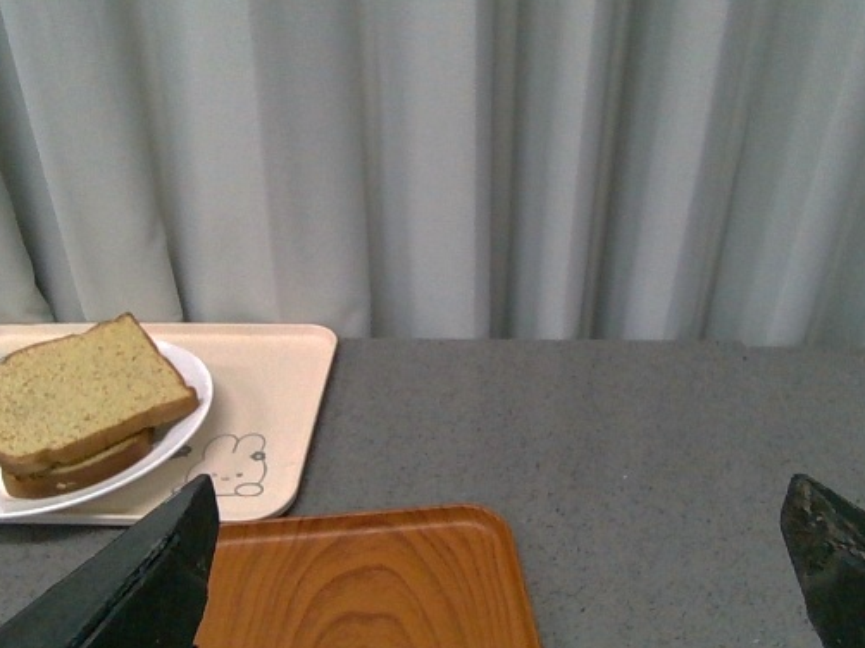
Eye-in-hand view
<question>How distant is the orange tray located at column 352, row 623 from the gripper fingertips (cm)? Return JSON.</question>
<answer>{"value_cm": 34.5}</answer>
